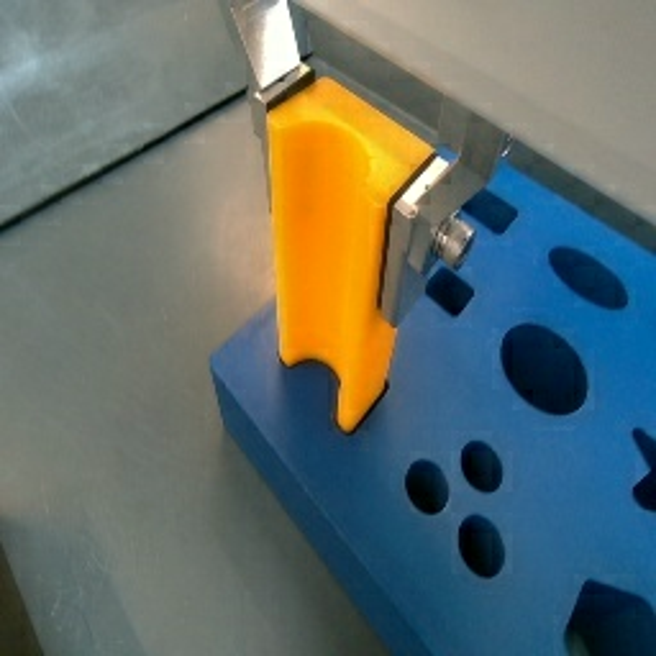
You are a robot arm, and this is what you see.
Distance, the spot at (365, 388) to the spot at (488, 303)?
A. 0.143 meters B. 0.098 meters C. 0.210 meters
B. 0.098 meters

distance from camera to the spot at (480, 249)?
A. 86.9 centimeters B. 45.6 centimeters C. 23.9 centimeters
C. 23.9 centimeters

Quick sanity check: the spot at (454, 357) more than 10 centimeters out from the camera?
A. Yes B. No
A. Yes

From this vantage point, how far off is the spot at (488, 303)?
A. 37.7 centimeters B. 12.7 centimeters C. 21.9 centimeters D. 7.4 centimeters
C. 21.9 centimeters

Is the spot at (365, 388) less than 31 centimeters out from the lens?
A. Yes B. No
A. Yes

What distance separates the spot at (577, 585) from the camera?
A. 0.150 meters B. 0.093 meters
A. 0.150 meters

